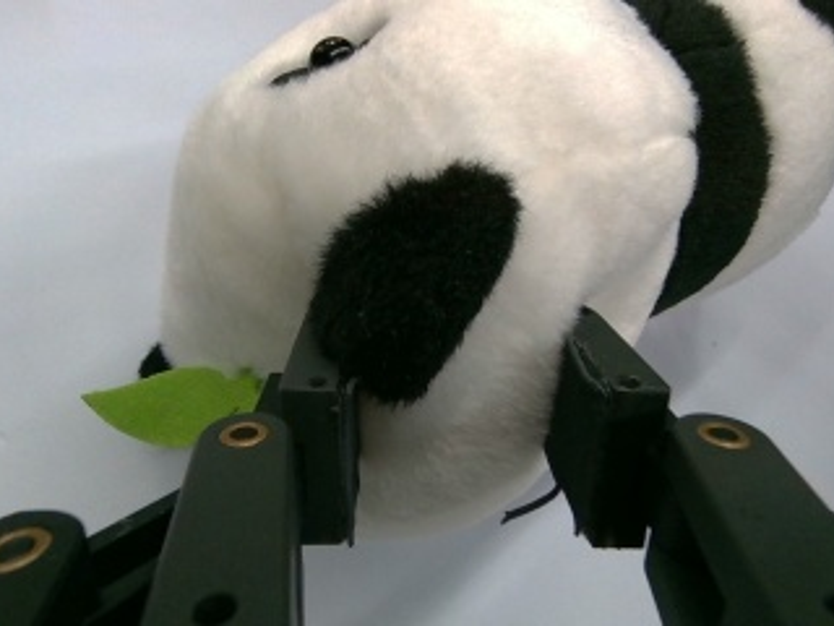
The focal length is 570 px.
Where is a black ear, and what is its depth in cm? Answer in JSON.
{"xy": [413, 280], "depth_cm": 8.3}
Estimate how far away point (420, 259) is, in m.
0.085
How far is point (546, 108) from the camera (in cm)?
9.0
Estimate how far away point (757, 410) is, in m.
0.263
